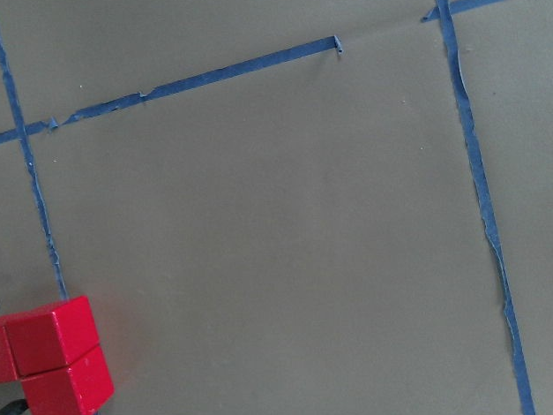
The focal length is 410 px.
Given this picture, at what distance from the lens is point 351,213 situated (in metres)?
0.356

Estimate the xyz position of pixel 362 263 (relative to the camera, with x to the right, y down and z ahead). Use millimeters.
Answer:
(75, 49, 358)

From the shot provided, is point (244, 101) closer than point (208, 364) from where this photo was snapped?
Yes

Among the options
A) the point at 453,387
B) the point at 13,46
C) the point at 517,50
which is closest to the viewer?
the point at 517,50

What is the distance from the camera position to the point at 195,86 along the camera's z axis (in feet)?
1.199

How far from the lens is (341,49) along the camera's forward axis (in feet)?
1.133

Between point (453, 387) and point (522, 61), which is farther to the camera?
point (453, 387)

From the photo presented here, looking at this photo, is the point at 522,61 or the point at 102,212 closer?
the point at 522,61

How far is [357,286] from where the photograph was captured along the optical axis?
1.182 ft

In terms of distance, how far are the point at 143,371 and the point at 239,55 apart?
308mm

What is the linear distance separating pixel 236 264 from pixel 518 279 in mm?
242

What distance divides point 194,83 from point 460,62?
0.228 m

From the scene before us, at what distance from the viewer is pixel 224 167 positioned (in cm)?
36.7

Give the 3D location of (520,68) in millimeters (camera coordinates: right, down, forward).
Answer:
(199, -113, 329)

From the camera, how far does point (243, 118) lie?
1.187 ft

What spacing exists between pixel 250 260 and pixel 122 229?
0.413ft

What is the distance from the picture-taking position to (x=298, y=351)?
372 millimetres

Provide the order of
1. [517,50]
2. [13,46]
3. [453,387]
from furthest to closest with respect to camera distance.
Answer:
[13,46] > [453,387] > [517,50]

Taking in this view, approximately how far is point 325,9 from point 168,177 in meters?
0.202

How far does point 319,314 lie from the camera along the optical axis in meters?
0.367

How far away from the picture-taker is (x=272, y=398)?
0.378 meters

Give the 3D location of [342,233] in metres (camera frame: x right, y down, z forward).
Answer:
(0.058, 0.023, 0.358)

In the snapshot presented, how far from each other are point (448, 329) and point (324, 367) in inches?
4.49
